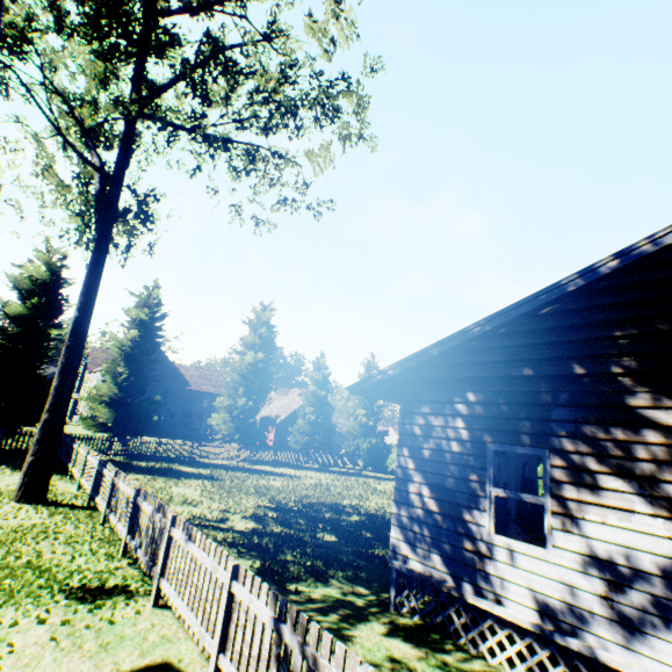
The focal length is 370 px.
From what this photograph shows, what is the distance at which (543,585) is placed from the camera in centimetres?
569

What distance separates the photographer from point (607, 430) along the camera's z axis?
5567 mm

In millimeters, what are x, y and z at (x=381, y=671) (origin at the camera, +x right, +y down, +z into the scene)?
(647, 4820, 5444)

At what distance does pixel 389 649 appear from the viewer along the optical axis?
603 cm

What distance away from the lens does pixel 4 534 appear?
8476 mm

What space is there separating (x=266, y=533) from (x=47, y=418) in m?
7.91

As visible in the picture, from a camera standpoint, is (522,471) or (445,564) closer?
(445,564)

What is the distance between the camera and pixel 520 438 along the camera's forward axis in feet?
21.1

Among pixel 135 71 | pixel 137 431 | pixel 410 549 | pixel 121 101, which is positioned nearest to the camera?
pixel 410 549

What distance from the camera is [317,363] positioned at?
38245 millimetres

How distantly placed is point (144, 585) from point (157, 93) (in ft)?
49.1

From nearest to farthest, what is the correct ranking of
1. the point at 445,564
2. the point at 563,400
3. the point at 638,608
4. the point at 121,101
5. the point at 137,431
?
the point at 638,608 < the point at 563,400 < the point at 445,564 < the point at 121,101 < the point at 137,431

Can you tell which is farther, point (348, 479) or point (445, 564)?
point (348, 479)

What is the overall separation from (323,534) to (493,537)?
7125 millimetres

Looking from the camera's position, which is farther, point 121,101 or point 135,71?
point 121,101

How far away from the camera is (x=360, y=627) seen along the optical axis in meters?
6.66

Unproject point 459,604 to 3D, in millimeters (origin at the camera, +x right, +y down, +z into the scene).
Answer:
(2148, 4689, 6610)

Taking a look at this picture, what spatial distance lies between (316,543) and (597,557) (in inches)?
303

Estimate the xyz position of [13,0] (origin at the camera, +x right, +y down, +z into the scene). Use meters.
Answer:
(-11.57, -12.02, 13.01)

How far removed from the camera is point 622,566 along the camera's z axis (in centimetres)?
509

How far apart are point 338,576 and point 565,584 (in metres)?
5.19

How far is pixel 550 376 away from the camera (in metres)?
6.33

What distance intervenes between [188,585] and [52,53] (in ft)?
69.0
